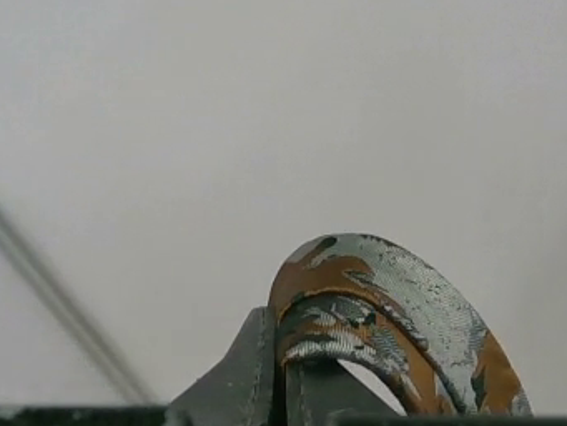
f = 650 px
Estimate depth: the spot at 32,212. 82.4 cm.
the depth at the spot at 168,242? 74.3 cm.
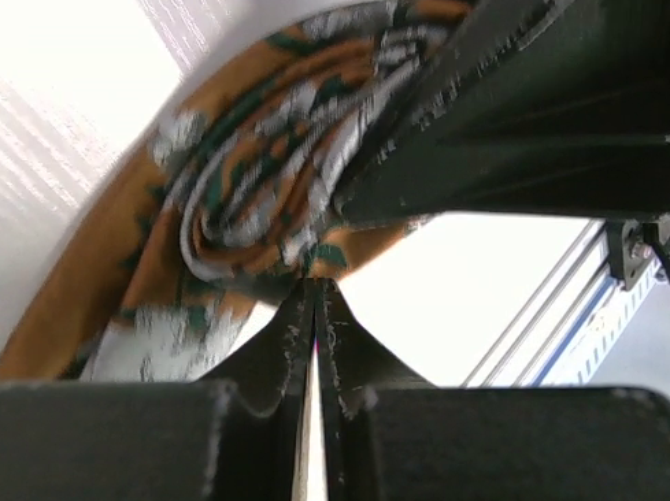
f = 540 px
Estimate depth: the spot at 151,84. 13.1 cm.
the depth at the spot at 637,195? 11.3 cm.
